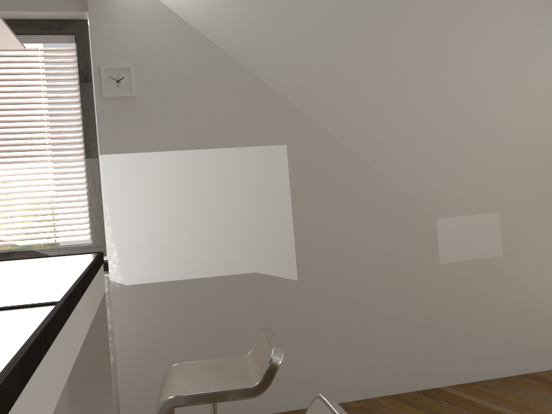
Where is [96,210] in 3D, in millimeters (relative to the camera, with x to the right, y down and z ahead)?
(-1094, 19, 3797)

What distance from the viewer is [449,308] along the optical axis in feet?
13.1

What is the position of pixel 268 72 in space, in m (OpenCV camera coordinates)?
(-0.04, -0.82, 3.73)

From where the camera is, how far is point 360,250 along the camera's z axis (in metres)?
3.87

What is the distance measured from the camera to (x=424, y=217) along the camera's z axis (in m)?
3.96

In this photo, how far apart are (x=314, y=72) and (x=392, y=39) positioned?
1.86 ft

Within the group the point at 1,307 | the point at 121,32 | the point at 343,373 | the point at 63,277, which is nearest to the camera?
the point at 1,307

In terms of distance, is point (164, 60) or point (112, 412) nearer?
point (112, 412)

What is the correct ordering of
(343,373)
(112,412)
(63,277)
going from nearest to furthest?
(63,277), (112,412), (343,373)

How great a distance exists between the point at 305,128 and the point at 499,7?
1.58m

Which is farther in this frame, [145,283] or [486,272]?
[486,272]

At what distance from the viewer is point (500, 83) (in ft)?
13.3

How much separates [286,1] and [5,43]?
1.90 m

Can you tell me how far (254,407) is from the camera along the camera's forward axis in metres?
3.75

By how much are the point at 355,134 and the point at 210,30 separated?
3.55 feet

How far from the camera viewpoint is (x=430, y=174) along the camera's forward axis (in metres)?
3.96

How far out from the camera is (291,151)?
12.4 feet

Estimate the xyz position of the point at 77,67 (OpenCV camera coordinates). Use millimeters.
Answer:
(-1197, -840, 3765)

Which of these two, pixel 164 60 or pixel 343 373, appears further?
pixel 343 373

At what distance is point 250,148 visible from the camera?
371 centimetres

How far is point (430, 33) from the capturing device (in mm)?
3941

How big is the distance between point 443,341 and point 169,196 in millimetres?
2011

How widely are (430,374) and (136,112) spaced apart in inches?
98.2
